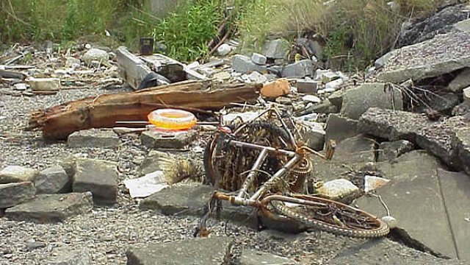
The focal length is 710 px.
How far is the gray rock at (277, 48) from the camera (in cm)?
770.7
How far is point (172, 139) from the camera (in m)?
4.72
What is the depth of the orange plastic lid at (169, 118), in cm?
491.4
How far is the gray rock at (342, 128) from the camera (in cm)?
470.3
